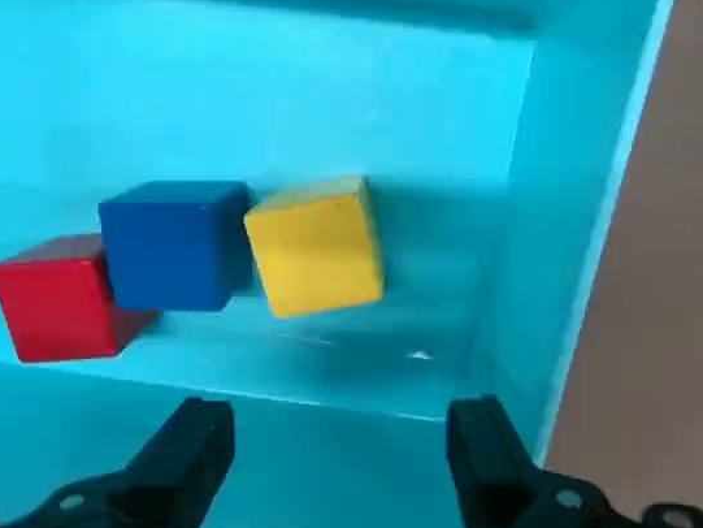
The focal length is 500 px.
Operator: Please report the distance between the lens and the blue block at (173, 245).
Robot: 21.4 centimeters
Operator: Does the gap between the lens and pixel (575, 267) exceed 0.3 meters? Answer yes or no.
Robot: No
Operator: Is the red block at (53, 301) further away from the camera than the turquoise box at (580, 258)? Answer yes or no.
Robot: Yes
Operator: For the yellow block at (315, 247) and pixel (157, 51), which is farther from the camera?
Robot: Pixel (157, 51)
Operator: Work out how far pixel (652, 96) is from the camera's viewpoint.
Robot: 22.8 centimeters
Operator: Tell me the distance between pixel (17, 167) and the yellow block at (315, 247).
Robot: 17.4 centimeters
